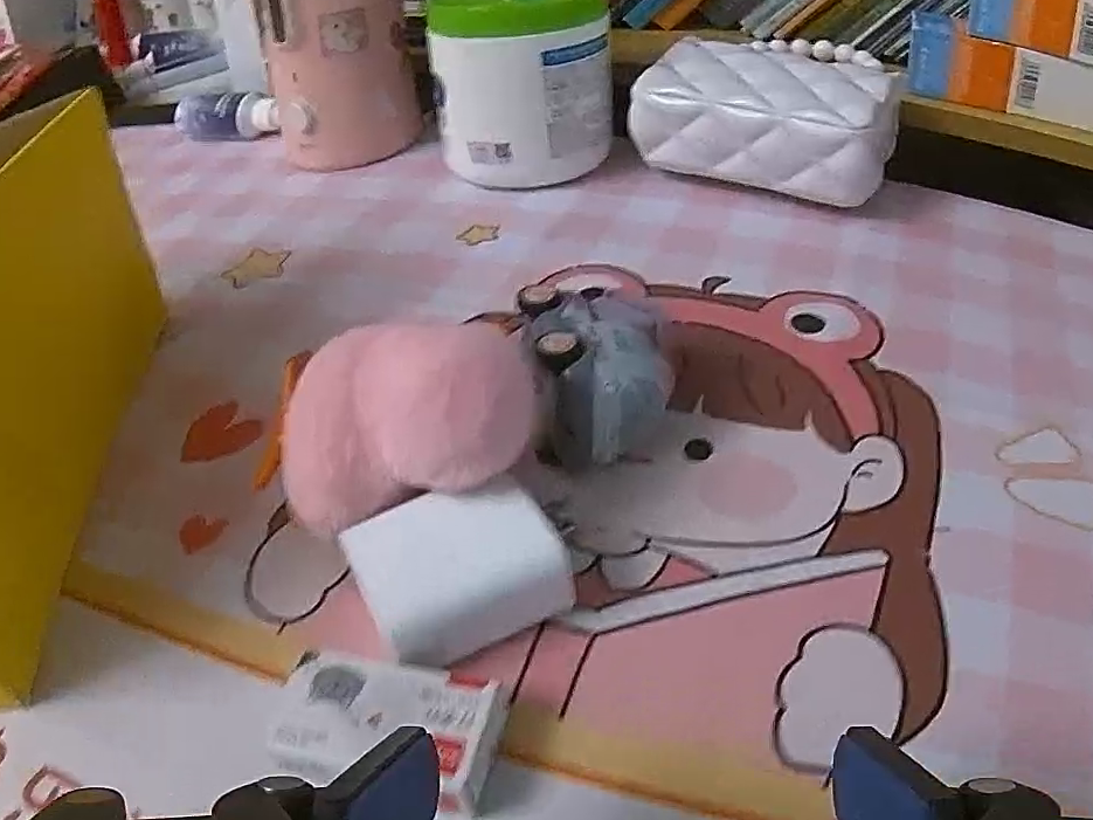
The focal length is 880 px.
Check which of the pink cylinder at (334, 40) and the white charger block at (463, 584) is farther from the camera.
the pink cylinder
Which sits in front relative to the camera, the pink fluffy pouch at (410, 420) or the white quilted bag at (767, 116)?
the pink fluffy pouch
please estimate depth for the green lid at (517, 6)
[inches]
13.6 inches
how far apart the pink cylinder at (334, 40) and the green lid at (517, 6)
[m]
0.119 meters
